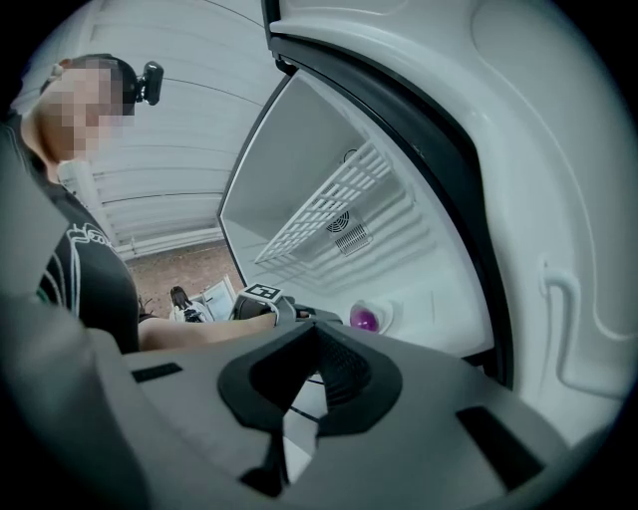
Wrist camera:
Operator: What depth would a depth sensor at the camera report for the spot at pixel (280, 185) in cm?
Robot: ~36.1 cm
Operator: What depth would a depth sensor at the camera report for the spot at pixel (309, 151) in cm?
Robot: ~30.0 cm
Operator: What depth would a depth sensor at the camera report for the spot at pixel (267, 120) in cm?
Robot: ~20.0 cm
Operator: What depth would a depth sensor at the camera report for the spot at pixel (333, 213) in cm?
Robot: ~33.3 cm
